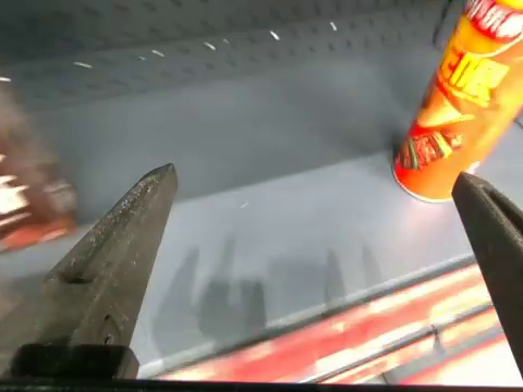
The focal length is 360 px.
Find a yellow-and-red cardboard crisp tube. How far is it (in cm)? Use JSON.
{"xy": [515, 34], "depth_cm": 20.0}
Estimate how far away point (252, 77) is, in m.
0.413
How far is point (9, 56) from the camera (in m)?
0.335
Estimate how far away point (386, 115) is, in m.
0.391
